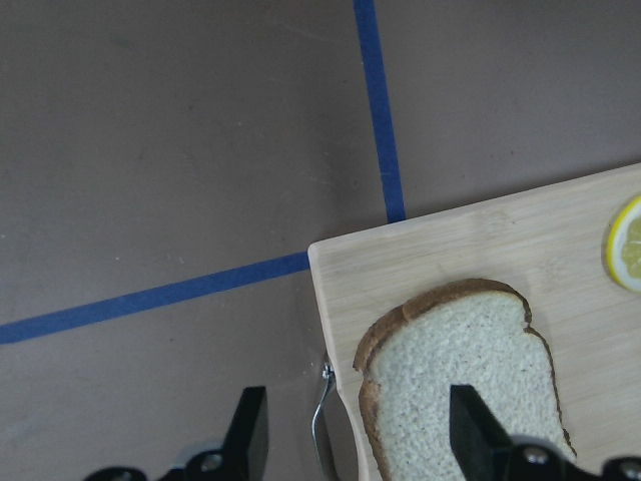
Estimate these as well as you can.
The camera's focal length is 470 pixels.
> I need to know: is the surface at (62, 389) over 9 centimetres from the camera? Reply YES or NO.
YES
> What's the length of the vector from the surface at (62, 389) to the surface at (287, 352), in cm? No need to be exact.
About 11 centimetres
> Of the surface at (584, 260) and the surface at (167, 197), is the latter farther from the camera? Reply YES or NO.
NO
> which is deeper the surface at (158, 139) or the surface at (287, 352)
The surface at (287, 352)
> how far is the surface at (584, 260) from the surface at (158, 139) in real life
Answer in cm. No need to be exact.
About 22 centimetres
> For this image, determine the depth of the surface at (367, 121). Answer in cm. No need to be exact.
About 22 centimetres
